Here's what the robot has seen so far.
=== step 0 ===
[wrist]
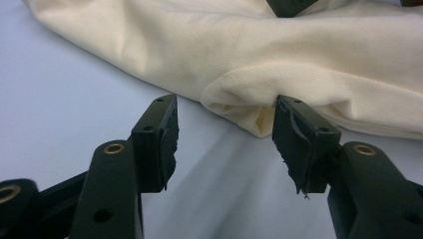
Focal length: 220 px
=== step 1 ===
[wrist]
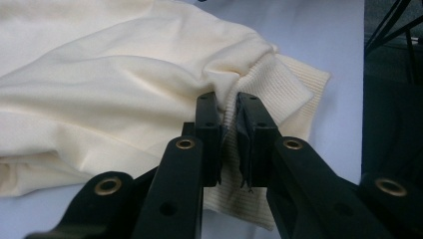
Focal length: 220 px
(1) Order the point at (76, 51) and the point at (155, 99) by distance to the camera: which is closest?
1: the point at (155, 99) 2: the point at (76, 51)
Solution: 1
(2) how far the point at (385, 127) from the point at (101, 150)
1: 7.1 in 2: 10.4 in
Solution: 2
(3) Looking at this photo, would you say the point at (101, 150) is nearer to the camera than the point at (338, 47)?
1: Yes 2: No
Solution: 1
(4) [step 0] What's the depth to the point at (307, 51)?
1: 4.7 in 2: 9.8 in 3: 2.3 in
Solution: 1
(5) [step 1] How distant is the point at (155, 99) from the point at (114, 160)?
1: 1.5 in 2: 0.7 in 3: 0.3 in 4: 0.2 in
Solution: 1
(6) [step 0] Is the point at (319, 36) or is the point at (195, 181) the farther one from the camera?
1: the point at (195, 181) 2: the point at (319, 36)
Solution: 1
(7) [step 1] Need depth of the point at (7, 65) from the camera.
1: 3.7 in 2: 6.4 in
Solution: 2
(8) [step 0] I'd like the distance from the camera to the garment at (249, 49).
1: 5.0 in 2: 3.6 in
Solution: 1
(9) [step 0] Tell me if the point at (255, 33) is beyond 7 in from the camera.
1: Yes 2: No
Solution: 2
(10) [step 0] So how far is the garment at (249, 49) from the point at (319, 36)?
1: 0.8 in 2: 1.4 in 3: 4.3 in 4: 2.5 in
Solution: 2
